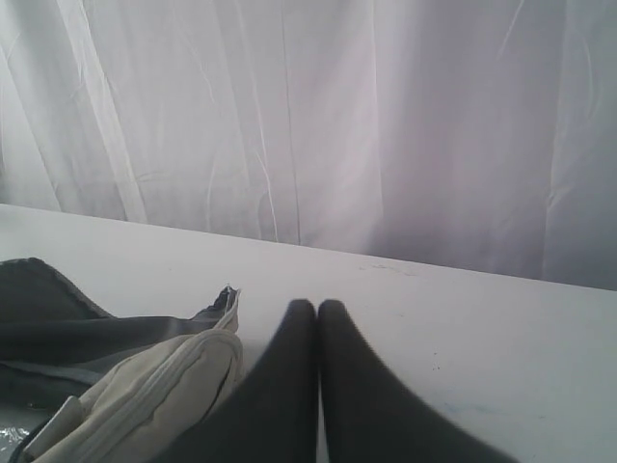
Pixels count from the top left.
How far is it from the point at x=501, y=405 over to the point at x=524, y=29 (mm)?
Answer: 455
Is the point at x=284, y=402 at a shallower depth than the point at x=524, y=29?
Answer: yes
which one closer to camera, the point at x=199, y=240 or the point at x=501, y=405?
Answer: point at x=501, y=405
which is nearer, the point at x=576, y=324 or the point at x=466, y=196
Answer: point at x=576, y=324
